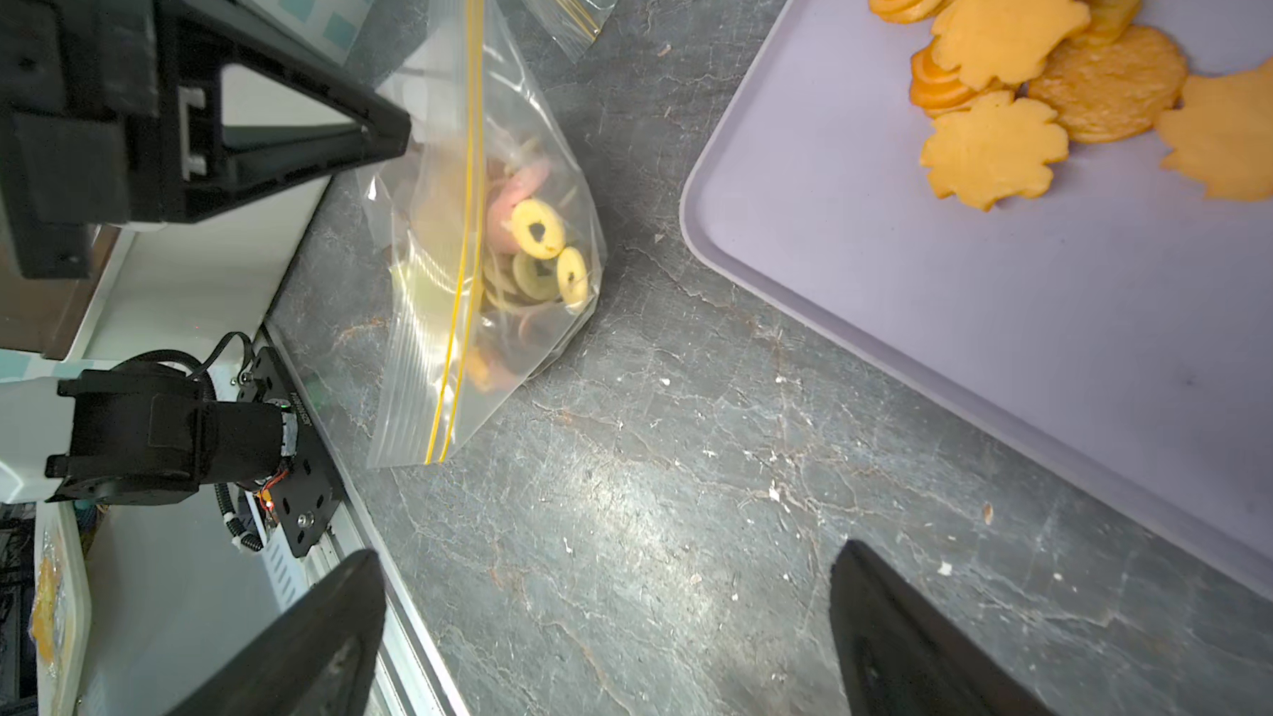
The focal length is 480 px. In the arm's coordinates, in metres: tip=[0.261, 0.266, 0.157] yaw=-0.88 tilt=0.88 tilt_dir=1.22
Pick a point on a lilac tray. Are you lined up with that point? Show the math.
Lilac tray: at (1087, 315)
Going straight down, the gripper lands at: (770, 515)
Gap right in the image ≈ 0.117 m
Gap up in the image ≈ 0.071 m
Image right, in the arm's axes = (cos(yaw), sin(yaw)) = (cos(-0.88), sin(-0.88)) = (0.637, -0.771)
Image up, in the arm's axes = (-sin(yaw), cos(yaw)) = (0.771, 0.637)
Move = gap right · image right + gap up · image up = 0.117 · (0.637, -0.771) + 0.071 · (0.771, 0.637) = (0.129, -0.045) m
Goal = tip + move = (0.261, 0.266) + (0.129, -0.045) = (0.390, 0.221) m
Length of the move = √(0.129² + (-0.045)²) = 0.137 m
Lined up (within 0.02 m)? 0.137 ≥ 0.02, so no
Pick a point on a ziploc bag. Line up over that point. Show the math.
Ziploc bag: at (523, 208)
Going straight down, the gripper lands at: (770, 515)
Gap right in the image ≈ -0.080 m
Gap up in the image ≈ 0.125 m
Image right, in the arm's axes = (cos(yaw), sin(yaw)) = (cos(-0.88), sin(-0.88)) = (0.637, -0.771)
Image up, in the arm's axes = (-sin(yaw), cos(yaw)) = (0.771, 0.637)
Move = gap right · image right + gap up · image up = -0.080 · (0.637, -0.771) + 0.125 · (0.771, 0.637) = (0.045, 0.141) m
Goal = tip + move = (0.261, 0.266) + (0.045, 0.141) = (0.306, 0.407) m
Length of the move = √(0.045² + 0.141²) = 0.148 m
Already lined up (within 0.02 m)? 0.148 ≥ 0.02, so no
